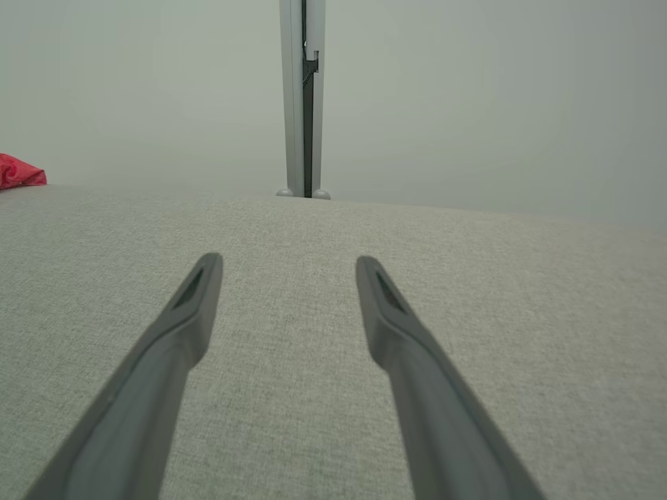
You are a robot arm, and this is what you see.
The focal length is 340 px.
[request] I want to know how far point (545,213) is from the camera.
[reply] 70.4 cm
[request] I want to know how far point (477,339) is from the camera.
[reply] 22.7 cm
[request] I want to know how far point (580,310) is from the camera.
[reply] 25.9 cm
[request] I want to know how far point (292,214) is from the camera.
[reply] 37.2 cm
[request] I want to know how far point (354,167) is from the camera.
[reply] 69.2 cm
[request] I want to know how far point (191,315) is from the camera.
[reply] 7.7 cm
